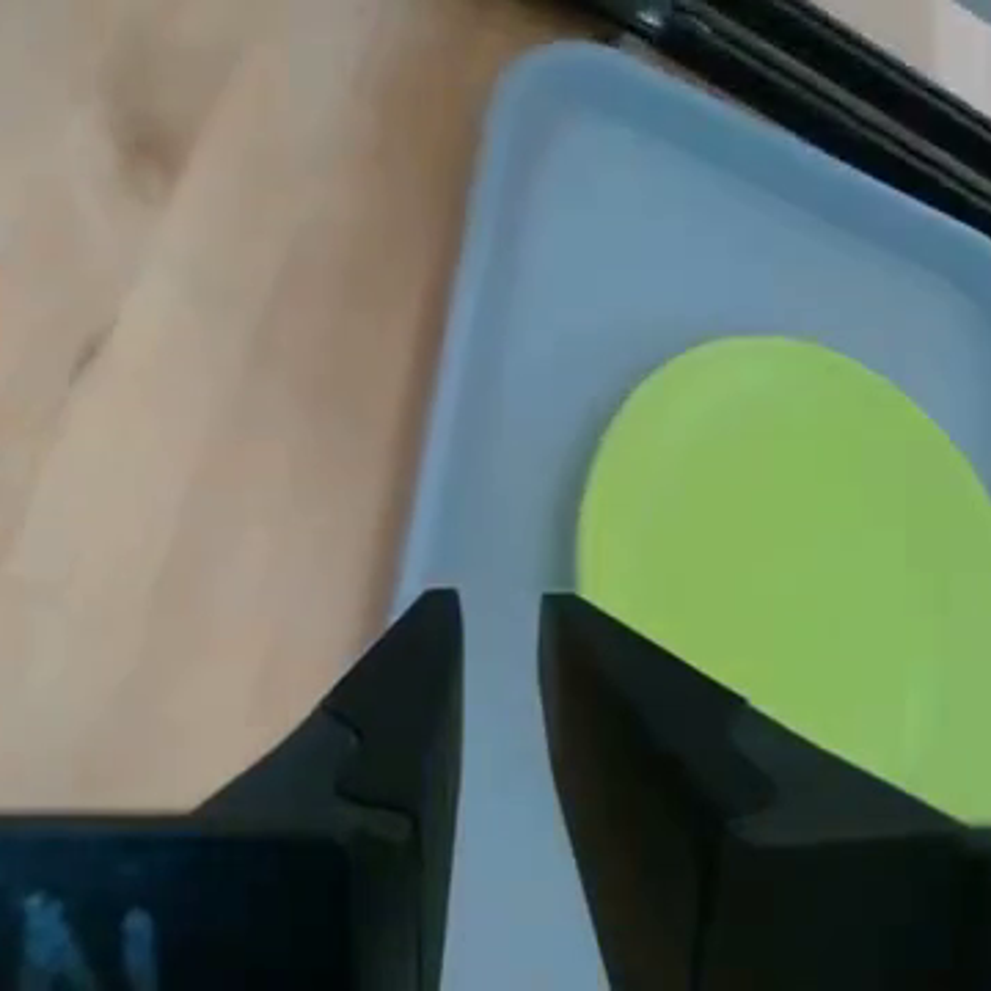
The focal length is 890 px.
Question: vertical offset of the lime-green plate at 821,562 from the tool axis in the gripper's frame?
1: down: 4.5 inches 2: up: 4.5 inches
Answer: 1: down: 4.5 inches

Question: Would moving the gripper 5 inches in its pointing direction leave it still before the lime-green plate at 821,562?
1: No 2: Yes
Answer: 2: Yes

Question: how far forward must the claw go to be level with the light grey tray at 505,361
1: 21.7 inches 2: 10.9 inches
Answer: 2: 10.9 inches

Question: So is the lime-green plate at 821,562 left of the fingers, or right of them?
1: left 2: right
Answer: 2: right

